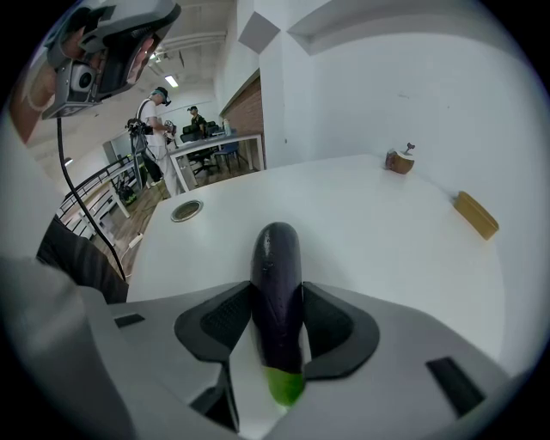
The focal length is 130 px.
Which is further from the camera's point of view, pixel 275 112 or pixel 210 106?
pixel 210 106

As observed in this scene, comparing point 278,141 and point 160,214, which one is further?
point 278,141

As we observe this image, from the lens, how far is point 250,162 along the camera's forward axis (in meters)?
2.61

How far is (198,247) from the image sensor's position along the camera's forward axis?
160mm

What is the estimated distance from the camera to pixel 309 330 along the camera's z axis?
0.273ft

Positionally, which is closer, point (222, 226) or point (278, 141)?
point (222, 226)

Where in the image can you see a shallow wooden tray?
(475,216)

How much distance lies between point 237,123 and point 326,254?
3.75 m

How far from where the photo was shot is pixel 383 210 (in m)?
0.20

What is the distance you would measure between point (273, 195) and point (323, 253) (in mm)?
147

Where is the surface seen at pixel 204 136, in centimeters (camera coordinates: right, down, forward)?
(-192.6, -213.8, 276.2)

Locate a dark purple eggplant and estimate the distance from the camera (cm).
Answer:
(277, 284), 9.5 cm

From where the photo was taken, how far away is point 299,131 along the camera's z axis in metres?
0.80

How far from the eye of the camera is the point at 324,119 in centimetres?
67.4

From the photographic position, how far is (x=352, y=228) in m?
0.17

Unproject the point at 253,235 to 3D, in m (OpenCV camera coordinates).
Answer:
(-0.034, 0.023, 0.174)

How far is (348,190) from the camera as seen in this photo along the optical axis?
25.5 centimetres

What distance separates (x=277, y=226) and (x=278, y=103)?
3.233ft

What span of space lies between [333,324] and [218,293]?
0.08 m
